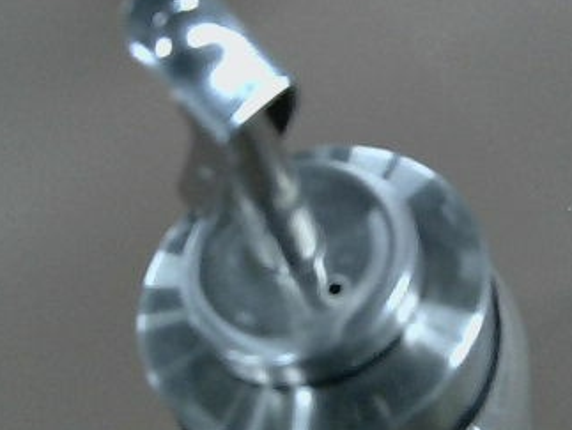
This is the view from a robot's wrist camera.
The surface at (x=482, y=278) has a depth from the camera of 11 cm.
Depth-wise, of the surface at (x=39, y=278) and the surface at (x=553, y=255), the nearer is the surface at (x=553, y=255).
Of the surface at (x=286, y=298) and the surface at (x=174, y=66), the camera is farther from the surface at (x=286, y=298).
Taking depth into account, the surface at (x=482, y=278) and the surface at (x=39, y=278) are 27 cm apart.
Of the surface at (x=397, y=112) and the surface at (x=41, y=23), the shallower in depth is the surface at (x=397, y=112).
From the surface at (x=553, y=255) to the surface at (x=286, y=298) it is 21 cm.
